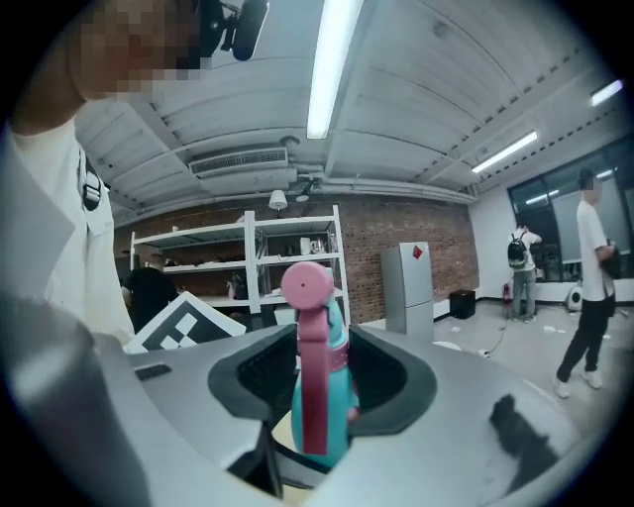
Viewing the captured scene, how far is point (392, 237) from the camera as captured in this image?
8.525 feet

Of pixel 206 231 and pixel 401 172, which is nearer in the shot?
pixel 206 231

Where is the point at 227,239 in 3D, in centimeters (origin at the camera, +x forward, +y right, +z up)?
(206.5, -143.7, 22.1)

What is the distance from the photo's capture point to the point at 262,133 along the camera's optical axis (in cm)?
133.2

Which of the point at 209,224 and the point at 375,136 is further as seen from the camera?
the point at 209,224

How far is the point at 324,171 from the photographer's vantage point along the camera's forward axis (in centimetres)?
210.3

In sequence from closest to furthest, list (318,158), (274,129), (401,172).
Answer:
(274,129) → (318,158) → (401,172)

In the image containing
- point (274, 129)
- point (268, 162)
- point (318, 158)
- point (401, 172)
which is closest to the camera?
point (274, 129)

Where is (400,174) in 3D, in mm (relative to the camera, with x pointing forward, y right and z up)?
(2584, 1583, 1576)

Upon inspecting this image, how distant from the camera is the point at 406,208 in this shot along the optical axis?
2.721 metres

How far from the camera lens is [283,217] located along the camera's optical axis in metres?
2.360

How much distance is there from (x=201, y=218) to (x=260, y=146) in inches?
60.57

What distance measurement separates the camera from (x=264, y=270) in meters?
2.080

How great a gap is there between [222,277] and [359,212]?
2.489 m

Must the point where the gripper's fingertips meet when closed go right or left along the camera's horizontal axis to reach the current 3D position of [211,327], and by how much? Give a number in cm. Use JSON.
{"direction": "left", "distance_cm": 8.8}

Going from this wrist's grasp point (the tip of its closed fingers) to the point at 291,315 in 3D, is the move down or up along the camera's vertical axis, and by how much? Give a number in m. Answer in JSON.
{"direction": "down", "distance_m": 0.636}

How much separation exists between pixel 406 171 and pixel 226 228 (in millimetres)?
3194

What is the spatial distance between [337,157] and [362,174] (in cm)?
71.8

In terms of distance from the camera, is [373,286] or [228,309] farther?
[373,286]

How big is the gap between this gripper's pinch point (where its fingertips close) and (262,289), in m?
2.109

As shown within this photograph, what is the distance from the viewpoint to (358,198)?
101.85 inches

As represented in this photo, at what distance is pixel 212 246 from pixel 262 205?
3.384ft

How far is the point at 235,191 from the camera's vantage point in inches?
81.67

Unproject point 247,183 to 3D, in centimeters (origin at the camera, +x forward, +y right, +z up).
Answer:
(193.6, -108.1, 102.0)

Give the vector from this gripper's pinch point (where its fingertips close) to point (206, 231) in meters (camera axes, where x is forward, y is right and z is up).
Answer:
(1.425, -1.372, 0.322)

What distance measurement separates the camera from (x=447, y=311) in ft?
8.363

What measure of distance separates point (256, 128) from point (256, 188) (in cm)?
90.9
